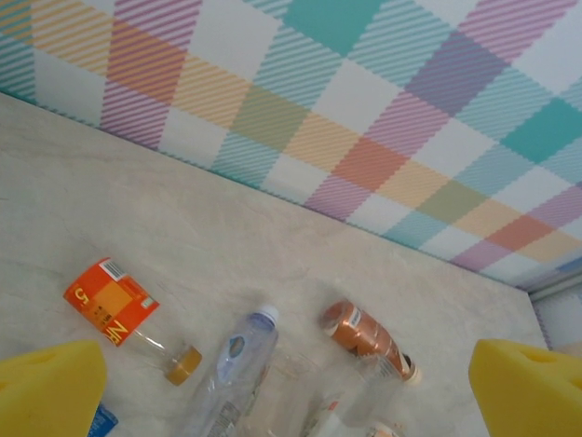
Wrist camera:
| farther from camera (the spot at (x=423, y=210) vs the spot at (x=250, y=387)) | the spot at (x=423, y=210) |
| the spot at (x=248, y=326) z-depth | 43.4 cm |
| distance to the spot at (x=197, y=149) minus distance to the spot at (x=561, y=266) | -20.8 cm |
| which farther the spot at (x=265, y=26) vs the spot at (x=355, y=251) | the spot at (x=355, y=251) |
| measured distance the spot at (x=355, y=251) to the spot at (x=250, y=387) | 32.2 cm |
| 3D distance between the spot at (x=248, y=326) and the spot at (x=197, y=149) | 28.7 cm |
